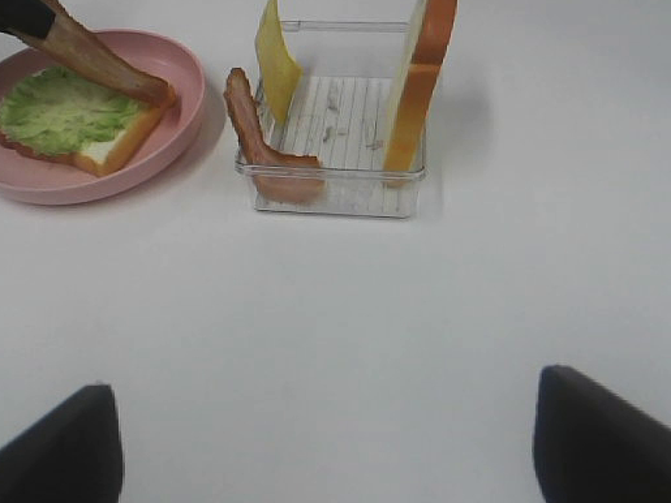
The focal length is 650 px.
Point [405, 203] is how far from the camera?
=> The depth is 46.6 cm.
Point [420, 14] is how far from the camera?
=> The depth is 43.7 cm.
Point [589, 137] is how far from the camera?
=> The depth is 52.9 cm.
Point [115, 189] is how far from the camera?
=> The depth is 48.7 cm.
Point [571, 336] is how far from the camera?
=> The depth is 41.0 cm.
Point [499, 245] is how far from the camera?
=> The depth is 45.9 cm.
